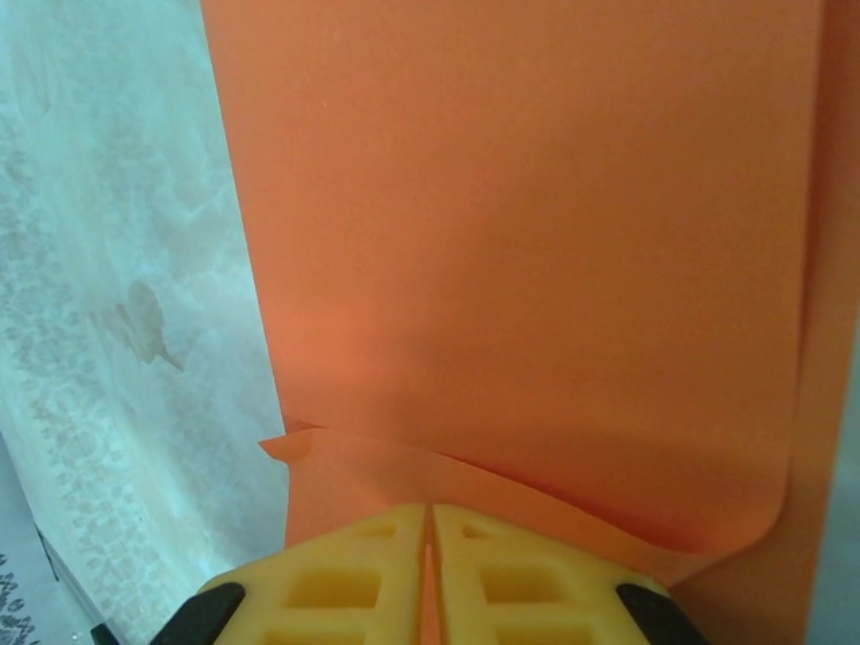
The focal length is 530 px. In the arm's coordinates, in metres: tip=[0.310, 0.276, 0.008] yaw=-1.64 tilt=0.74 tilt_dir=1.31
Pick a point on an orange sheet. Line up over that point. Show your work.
Orange sheet: pixel (527, 214)
Where the gripper would land: (439, 523)
Error right in the image ≈ 0.016 m
Error up in the image ≈ 0.055 m
Image right, in the arm's axes = (cos(yaw), sin(yaw)) = (cos(-1.64), sin(-1.64)) = (-0.069, -0.998)
Image up, in the arm's axes = (-sin(yaw), cos(yaw)) = (0.998, -0.069)
Move = error right × image right + error up × image up = 0.016 × (-0.069, -0.998) + 0.055 × (0.998, -0.069) = (0.054, -0.020) m
New position = tip + move = (0.310, 0.276) + (0.054, -0.020) = (0.364, 0.256) m
Length of the move = √(0.054² + (-0.020)²) = 0.058 m
Lined up to begin with (within 0.02 m)? 0.058 ≥ 0.02, so no
